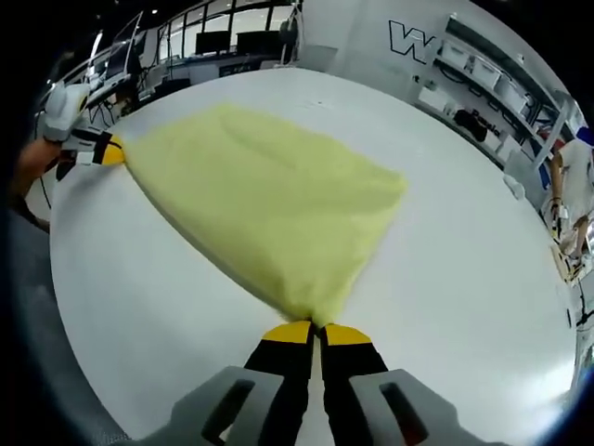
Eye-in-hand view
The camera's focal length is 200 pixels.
Comparing how far pixel 361,137 and pixel 209,304 are from the camera, the farther is pixel 361,137.
The distance of pixel 182,132 from pixel 315,382 is about 13 inches.
The estimated depth of pixel 206,344 from the camera is 4 inches.
Pixel 313,294 has a depth from the camera of 5 inches.
Pixel 427,325 lies at roughly 5 inches from the camera.
Seen from the camera, pixel 182,132 lies at a depth of 9 inches.
Measured from the camera, pixel 315,382 is 4 inches away.
